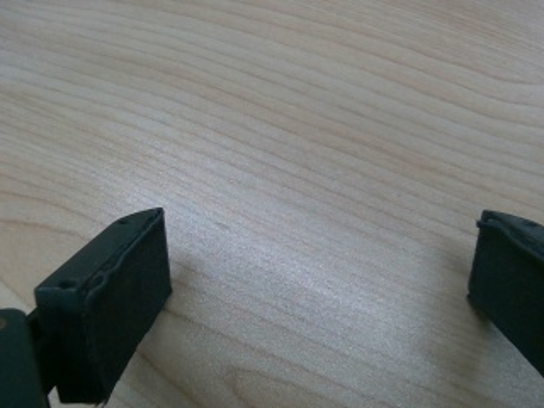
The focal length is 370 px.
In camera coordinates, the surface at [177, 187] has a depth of 114 millimeters.
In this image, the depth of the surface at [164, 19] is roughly 148 millimeters.
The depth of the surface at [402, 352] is 91 millimeters.
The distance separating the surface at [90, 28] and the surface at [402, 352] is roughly 159 millimeters.
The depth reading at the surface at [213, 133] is 123 millimeters.
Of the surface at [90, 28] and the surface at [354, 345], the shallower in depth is the surface at [354, 345].
